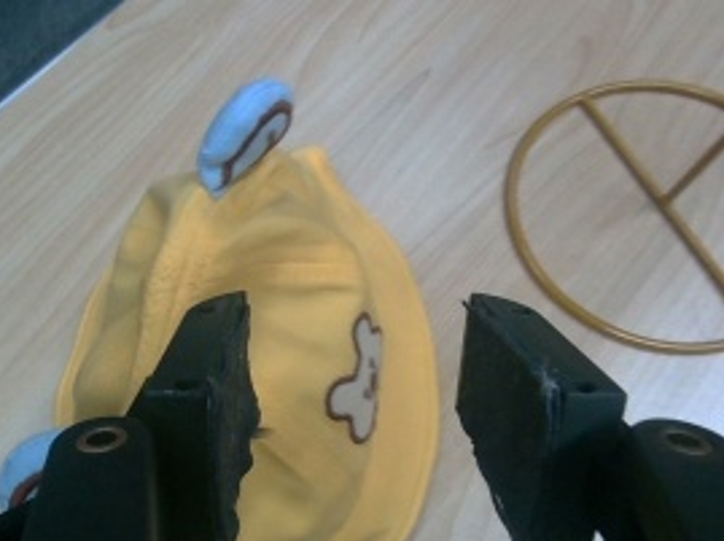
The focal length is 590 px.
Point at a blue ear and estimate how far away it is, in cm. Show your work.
Pixel: (251, 125)
Endpoints: (200, 174), (288, 86)
Span in pixels = √((288 - 200)² + (174 - 86)²) = 124 px
True span ≈ 3.8 cm
Depth = focal length · true span / span in pixels = 590 · 3.8 / 124 = 18.1 cm
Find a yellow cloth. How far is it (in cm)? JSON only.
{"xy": [281, 240], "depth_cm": 19.0}
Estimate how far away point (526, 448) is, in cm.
8.0
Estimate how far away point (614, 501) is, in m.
0.072
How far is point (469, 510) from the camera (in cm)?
26.4
